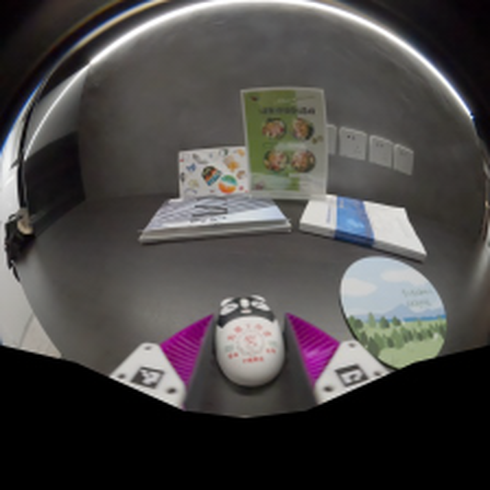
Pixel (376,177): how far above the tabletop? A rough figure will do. Pixel (376,177) is 0.10 m above the tabletop.
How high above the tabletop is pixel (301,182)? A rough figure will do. Measured up from the tabletop, pixel (301,182) is at 0.06 m.
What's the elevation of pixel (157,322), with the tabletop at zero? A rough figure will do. Relative to the tabletop, the height of pixel (157,322) is 0.00 m.
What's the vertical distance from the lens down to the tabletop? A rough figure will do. The camera is 0.18 m above the tabletop.
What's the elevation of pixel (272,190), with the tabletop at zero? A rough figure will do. Pixel (272,190) is 0.04 m above the tabletop.
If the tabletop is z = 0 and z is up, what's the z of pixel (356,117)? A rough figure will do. Measured up from the tabletop, pixel (356,117) is at 0.28 m.
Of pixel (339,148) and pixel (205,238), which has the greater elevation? The one that's higher is pixel (339,148).
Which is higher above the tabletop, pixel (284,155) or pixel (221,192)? Of pixel (284,155) and pixel (221,192), pixel (284,155) is higher.
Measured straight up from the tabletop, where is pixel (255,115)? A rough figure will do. Pixel (255,115) is 0.24 m above the tabletop.
